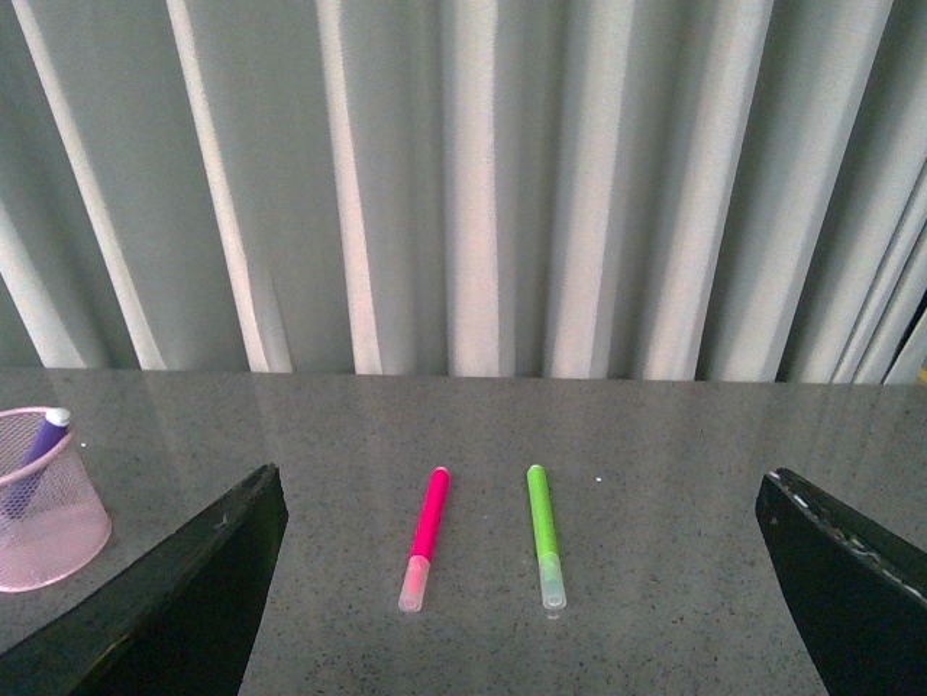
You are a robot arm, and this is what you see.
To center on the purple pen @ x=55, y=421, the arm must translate left.
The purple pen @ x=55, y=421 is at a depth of 39.6 cm.
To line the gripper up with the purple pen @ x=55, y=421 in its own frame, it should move 29.2 cm to the left and 16.8 cm down.
